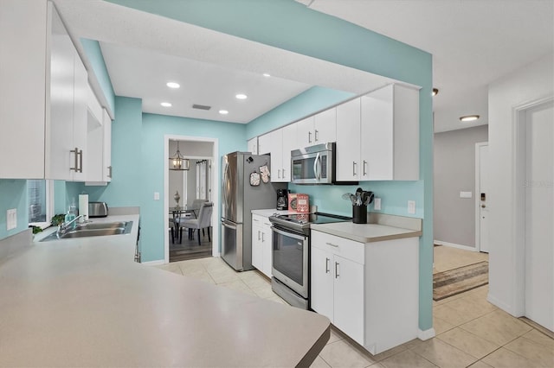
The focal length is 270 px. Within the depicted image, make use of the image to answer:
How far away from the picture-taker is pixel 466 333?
240 cm

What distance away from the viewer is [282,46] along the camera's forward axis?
5.39 feet

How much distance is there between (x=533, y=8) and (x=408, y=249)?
186 cm

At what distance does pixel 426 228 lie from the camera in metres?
2.30

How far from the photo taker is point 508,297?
9.11 ft

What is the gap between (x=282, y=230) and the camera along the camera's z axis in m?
3.08

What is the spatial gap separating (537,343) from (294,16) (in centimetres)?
325

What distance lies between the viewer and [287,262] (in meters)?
2.99

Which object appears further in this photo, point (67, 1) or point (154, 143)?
point (154, 143)

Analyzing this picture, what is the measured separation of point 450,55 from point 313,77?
4.36ft

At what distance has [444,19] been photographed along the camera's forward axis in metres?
1.85

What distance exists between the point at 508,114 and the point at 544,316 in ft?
6.48

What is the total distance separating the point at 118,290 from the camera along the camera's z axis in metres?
1.02

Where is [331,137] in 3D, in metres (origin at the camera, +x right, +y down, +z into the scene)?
(0.59, -0.50, 2.88)

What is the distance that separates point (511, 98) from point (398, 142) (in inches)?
60.5

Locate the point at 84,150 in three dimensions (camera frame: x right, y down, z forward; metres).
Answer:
(-1.21, -0.21, 1.68)

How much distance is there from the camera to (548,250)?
2.51 meters

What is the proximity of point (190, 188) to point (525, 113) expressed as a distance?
330 inches

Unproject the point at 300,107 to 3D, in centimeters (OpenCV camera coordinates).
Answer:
(31, -99, 346)

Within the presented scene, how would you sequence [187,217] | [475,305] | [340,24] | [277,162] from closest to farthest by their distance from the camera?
[340,24]
[475,305]
[277,162]
[187,217]

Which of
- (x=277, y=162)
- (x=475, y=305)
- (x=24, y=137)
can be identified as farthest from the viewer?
(x=277, y=162)

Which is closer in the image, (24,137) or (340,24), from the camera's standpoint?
(24,137)
